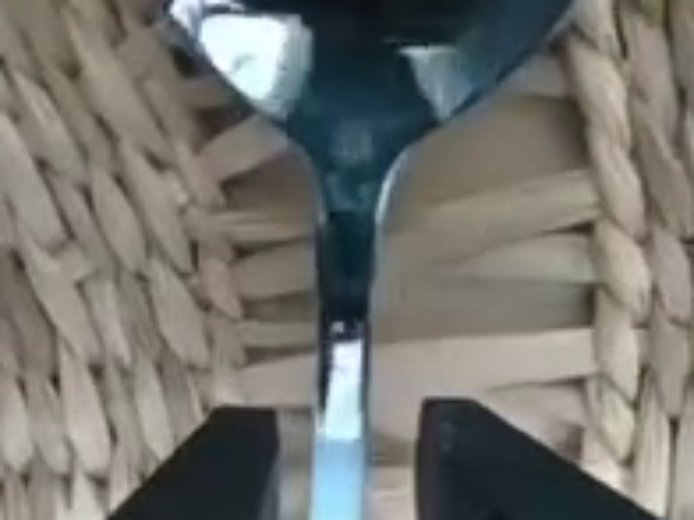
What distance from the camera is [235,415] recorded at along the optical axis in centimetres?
10.0

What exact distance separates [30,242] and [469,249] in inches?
1.77

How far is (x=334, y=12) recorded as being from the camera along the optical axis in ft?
0.315

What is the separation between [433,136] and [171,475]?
43mm

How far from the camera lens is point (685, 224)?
0.112m

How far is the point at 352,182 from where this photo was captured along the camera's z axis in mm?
102

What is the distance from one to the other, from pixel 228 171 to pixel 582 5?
0.038 m

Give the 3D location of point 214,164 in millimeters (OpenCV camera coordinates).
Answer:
(-13, -10, 115)

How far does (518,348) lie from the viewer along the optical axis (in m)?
0.119

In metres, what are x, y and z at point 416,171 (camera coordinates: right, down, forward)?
(0.006, -0.009, 0.112)

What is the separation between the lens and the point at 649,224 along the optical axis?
112 millimetres

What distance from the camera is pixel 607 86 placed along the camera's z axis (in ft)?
0.346

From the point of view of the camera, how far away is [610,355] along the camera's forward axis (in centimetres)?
11.8

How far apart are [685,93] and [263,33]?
39 mm

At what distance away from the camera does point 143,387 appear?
12.5 centimetres

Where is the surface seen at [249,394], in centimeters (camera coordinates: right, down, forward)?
(-1.1, 1.5, 12.5)
